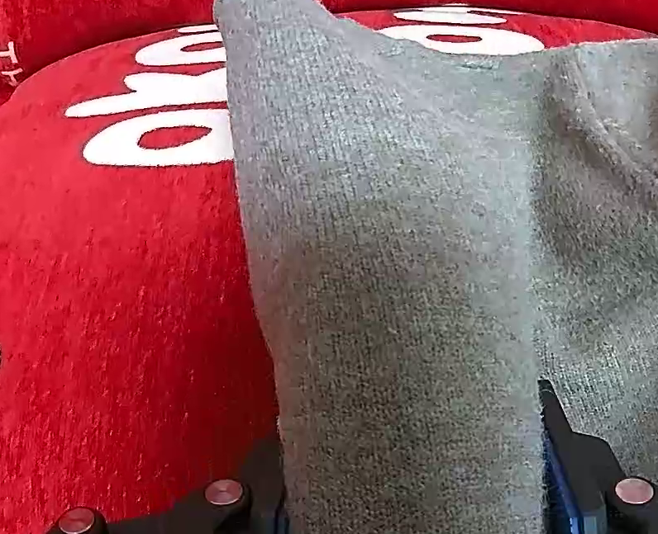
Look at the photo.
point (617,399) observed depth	105 mm
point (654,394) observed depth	105 mm
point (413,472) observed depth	78 mm
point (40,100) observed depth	353 mm
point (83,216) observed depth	247 mm
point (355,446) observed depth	82 mm
